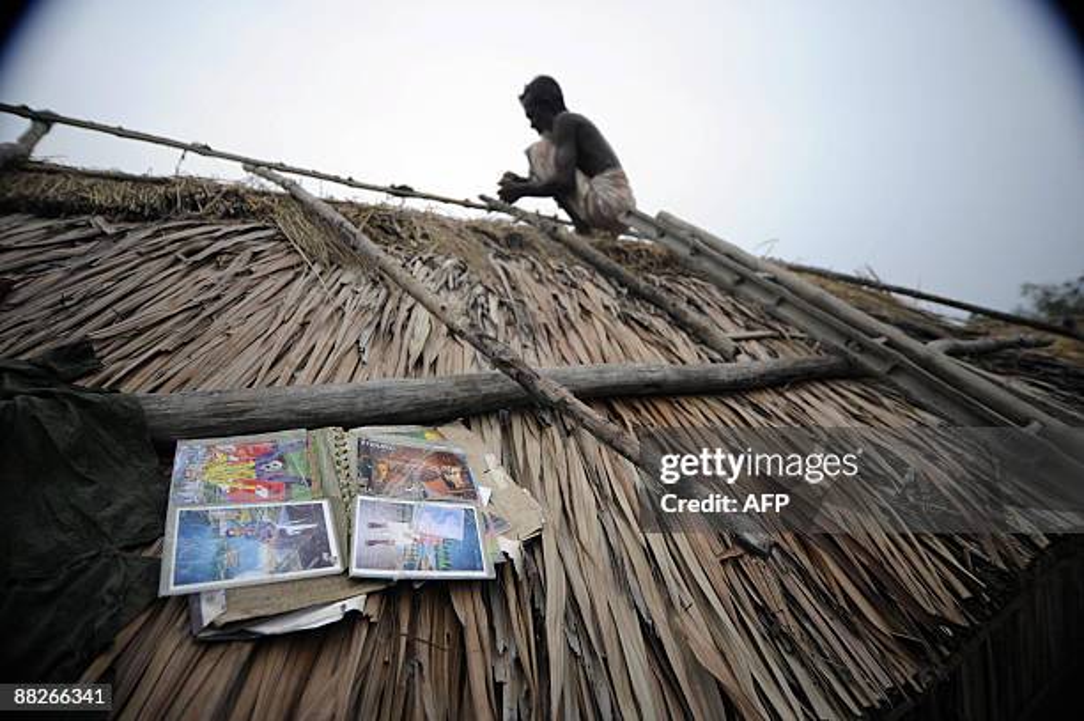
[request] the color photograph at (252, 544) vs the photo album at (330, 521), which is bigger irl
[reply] The photo album.
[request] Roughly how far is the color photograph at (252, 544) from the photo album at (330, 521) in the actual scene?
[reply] 63 mm.
